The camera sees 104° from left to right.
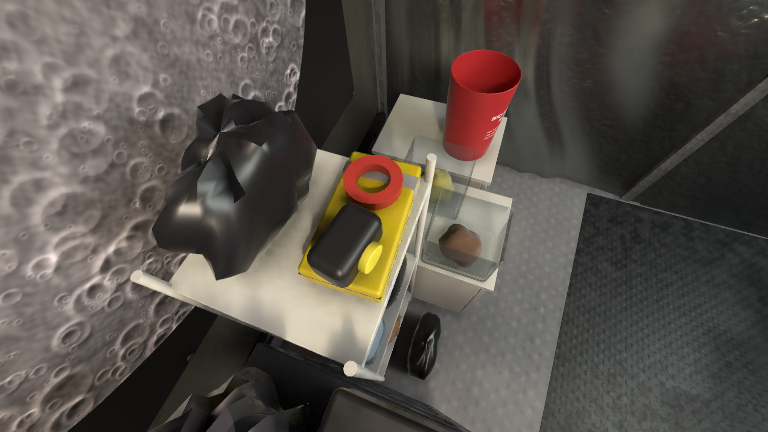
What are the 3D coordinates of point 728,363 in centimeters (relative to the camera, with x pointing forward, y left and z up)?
(113.3, -129.2, -55.3)

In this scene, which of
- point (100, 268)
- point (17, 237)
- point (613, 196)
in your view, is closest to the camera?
point (17, 237)

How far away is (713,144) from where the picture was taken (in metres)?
1.130

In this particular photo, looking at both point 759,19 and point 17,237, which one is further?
point 759,19

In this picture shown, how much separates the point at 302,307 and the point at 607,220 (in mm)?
1554

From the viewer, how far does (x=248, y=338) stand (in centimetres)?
98.8

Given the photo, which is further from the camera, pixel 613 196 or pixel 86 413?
pixel 613 196

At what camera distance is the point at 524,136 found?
4.592ft

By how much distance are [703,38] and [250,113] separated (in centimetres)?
126.3

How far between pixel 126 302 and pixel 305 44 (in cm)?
69.1

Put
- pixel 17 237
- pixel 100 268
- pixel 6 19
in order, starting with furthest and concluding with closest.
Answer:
pixel 100 268, pixel 17 237, pixel 6 19

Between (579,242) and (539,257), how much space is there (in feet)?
0.685

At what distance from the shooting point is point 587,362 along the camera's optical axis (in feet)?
3.775

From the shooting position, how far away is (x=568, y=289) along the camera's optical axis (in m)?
1.286

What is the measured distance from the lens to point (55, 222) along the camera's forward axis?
0.388 m

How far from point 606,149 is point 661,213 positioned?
46.0 centimetres

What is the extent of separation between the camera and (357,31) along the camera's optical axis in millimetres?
1095

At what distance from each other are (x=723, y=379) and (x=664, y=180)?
0.786m

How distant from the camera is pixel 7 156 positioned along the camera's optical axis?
328 millimetres

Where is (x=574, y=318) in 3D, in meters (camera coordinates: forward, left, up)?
(1.229, -0.775, -0.417)

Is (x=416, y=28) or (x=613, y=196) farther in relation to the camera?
(x=613, y=196)

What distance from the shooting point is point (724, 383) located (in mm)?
1103

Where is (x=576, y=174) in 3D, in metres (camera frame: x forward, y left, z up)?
(1.507, -0.960, 0.207)
